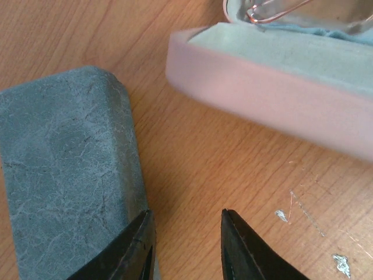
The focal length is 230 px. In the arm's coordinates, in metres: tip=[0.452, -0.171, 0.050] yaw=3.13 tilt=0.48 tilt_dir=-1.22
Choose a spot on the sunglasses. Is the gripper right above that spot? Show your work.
Sunglasses: at (274, 13)
Spot straight below the gripper: (199, 202)
Error right in the image ≈ 0.042 m
Error up in the image ≈ 0.103 m
Image right, in the arm's axes = (cos(yaw), sin(yaw)) = (cos(3.13), sin(3.13)) = (-1.000, 0.012)
Image up, in the arm's axes = (-sin(yaw), cos(yaw)) = (-0.012, -1.000)
Move = error right × image right + error up × image up = 0.042 × (-1.000, 0.012) + 0.103 × (-0.012, -1.000) = (-0.043, -0.102) m
New position = tip + move = (0.452, -0.171) + (-0.043, -0.102) = (0.409, -0.273) m
Distance to move = √((-0.043)² + (-0.102)²) = 0.111 m
Lined up (within 0.02 m)? 0.111 ≥ 0.02, so no
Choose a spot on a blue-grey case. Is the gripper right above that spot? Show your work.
Blue-grey case: at (64, 175)
Spot straight below the gripper: (199, 202)
Error right in the image ≈ -0.061 m
Error up in the image ≈ 0.018 m
Image right, in the arm's axes = (cos(yaw), sin(yaw)) = (cos(3.13), sin(3.13)) = (-1.000, 0.012)
Image up, in the arm's axes = (-sin(yaw), cos(yaw)) = (-0.012, -1.000)
Move = error right × image right + error up × image up = -0.061 × (-1.000, 0.012) + 0.018 × (-0.012, -1.000) = (0.061, -0.019) m
New position = tip + move = (0.452, -0.171) + (0.061, -0.019) = (0.513, -0.190) m
Distance to move = √(0.061² + (-0.019)²) = 0.064 m
Lined up (within 0.02 m)? 0.064 ≥ 0.02, so no
